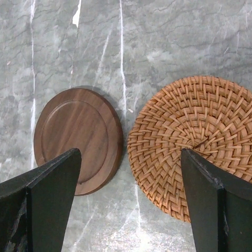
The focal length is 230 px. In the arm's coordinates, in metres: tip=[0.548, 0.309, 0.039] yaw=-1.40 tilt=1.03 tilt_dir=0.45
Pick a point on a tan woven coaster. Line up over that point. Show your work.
Tan woven coaster: pixel (203, 139)
Spot straight below the gripper: (140, 152)
Error right in the picture ≈ 0.044 m
Error up in the picture ≈ 0.010 m
Picture right, in the arm's axes = (cos(yaw), sin(yaw)) = (cos(-1.40), sin(-1.40)) = (0.170, -0.985)
Picture up, in the arm's axes = (-sin(yaw), cos(yaw)) = (0.985, 0.170)
Move = error right × picture right + error up × picture up = 0.044 × (0.170, -0.985) + 0.010 × (0.985, 0.170) = (0.017, -0.042) m
New position = tip + move = (0.548, 0.309) + (0.017, -0.042) = (0.565, 0.267) m
Length of the move = √(0.017² + (-0.042)²) = 0.045 m
Lined up before the move (within 0.02 m)? 0.045 ≥ 0.02, so no
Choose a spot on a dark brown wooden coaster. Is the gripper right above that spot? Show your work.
Dark brown wooden coaster: pixel (75, 139)
Spot straight below the gripper: (140, 152)
Error right in the picture ≈ -0.061 m
Error up in the picture ≈ 0.012 m
Picture right, in the arm's axes = (cos(yaw), sin(yaw)) = (cos(-1.40), sin(-1.40)) = (0.170, -0.985)
Picture up, in the arm's axes = (-sin(yaw), cos(yaw)) = (0.985, 0.170)
Move = error right × picture right + error up × picture up = -0.061 × (0.170, -0.985) + 0.012 × (0.985, 0.170) = (0.001, 0.062) m
New position = tip + move = (0.548, 0.309) + (0.001, 0.062) = (0.549, 0.371) m
Length of the move = √(0.001² + 0.062²) = 0.062 m
Lined up (within 0.02 m)? 0.062 ≥ 0.02, so no
